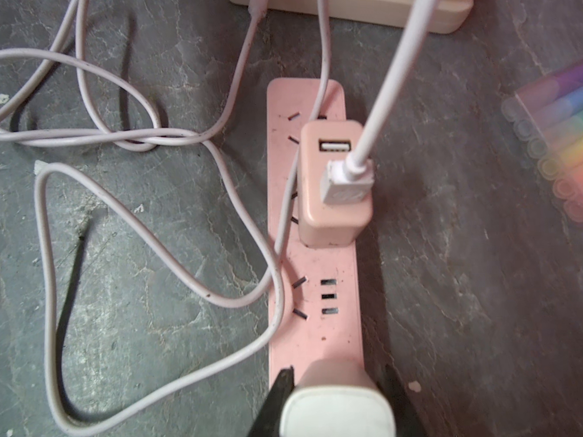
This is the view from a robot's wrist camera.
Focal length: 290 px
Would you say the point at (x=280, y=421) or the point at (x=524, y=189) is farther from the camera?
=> the point at (x=524, y=189)
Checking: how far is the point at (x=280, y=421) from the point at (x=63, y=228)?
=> approx. 16 cm
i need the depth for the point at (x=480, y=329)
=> approx. 16 cm
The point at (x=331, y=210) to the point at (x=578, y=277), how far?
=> approx. 19 cm
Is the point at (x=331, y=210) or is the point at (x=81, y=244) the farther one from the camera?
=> the point at (x=81, y=244)
